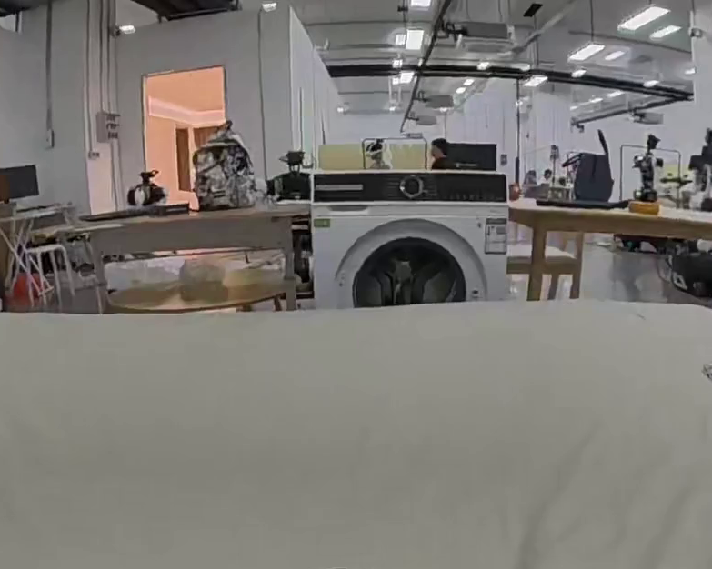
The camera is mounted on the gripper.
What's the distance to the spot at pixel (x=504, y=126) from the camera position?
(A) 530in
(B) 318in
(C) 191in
B
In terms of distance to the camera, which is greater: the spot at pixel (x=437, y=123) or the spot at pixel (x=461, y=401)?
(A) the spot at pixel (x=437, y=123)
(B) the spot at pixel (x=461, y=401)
A
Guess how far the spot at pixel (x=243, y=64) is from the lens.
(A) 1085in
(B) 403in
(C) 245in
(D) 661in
C
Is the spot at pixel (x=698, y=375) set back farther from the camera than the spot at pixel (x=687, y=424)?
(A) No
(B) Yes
B
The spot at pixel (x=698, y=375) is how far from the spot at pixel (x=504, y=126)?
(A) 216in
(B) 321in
B
